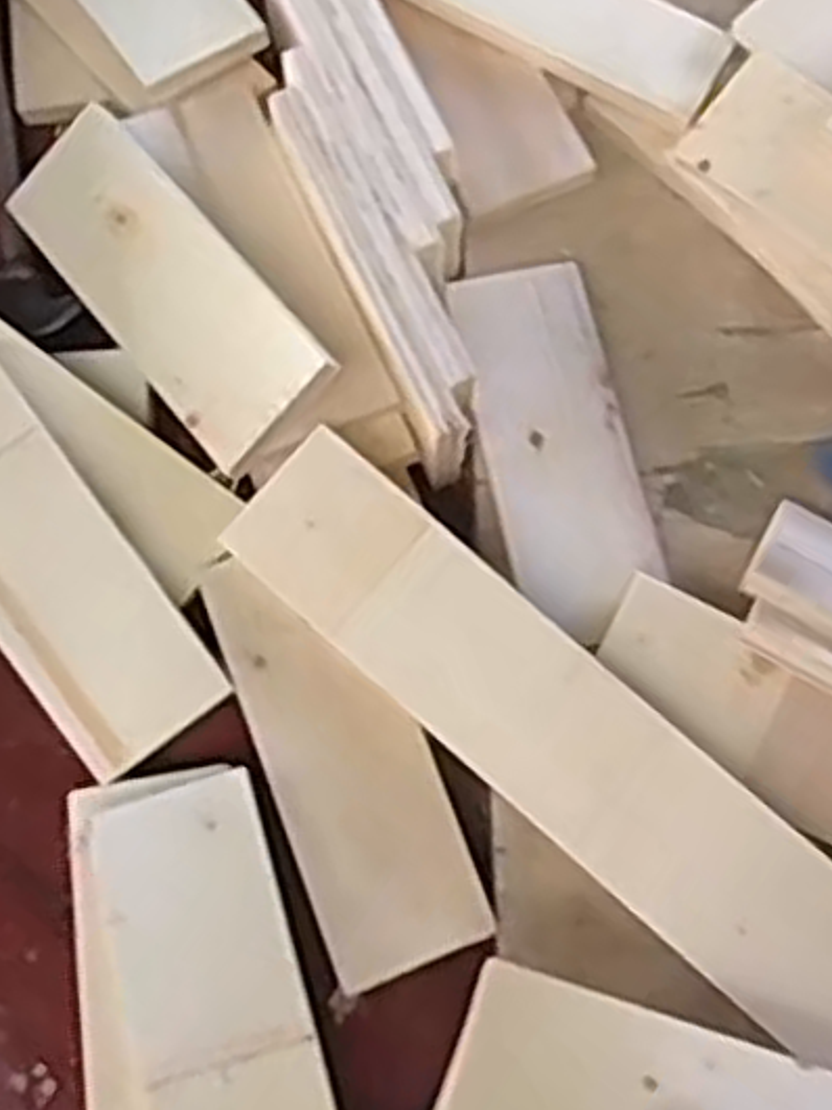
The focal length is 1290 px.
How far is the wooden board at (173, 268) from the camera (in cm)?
61.2
